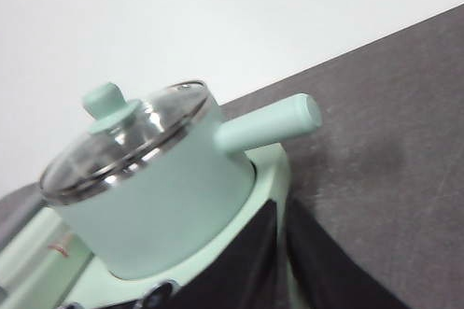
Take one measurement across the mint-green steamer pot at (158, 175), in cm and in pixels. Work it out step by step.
Actual size ~ 14.9 cm
Edges: (106, 85), (237, 209)
Apparent size = sqrt((237 - 106)**2 + (209 - 85)**2) = 180 px
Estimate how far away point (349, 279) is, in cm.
7.8
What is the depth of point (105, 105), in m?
0.34
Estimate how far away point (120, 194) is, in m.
0.30
